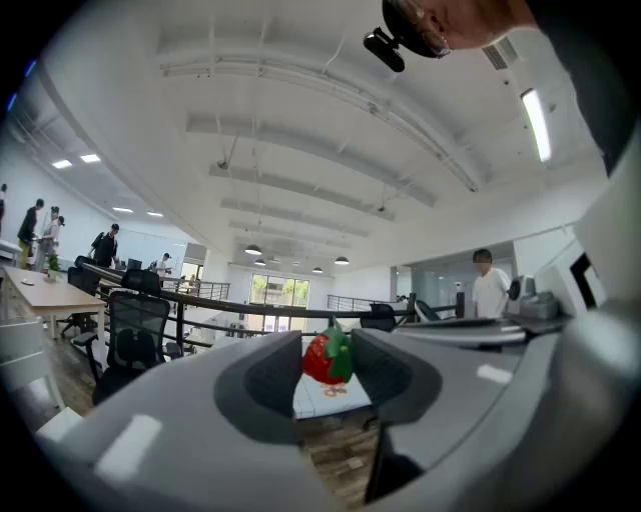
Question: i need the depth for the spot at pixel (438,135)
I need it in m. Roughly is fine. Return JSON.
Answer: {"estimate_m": 1.5}

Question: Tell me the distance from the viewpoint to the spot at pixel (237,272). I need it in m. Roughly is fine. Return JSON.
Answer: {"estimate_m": 6.1}

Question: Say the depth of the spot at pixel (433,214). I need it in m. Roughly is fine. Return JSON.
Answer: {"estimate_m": 3.6}

